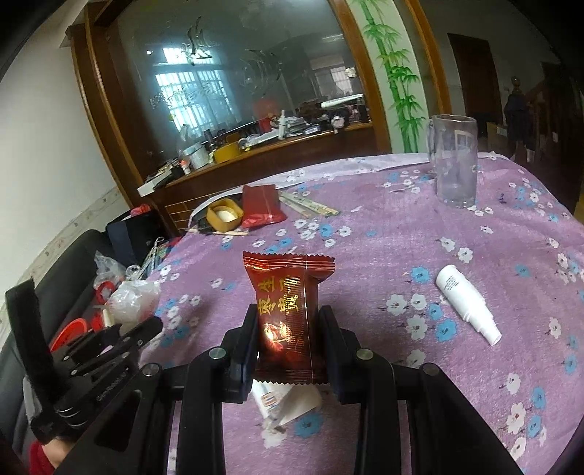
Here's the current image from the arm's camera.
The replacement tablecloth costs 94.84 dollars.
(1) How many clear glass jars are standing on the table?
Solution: Just one.
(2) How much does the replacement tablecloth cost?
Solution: It costs 94.84 dollars.
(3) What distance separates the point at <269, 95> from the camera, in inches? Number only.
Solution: 29.3
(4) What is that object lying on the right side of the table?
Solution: It's a small white bottle lying on its side.
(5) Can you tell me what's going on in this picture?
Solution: A black robotic gripper holds a shiny reddish-brown packet above a table with a flowery cloth, where a few other items are scattered in front of a large mirror.
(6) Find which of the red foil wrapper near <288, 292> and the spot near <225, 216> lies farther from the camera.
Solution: spot near <225, 216>
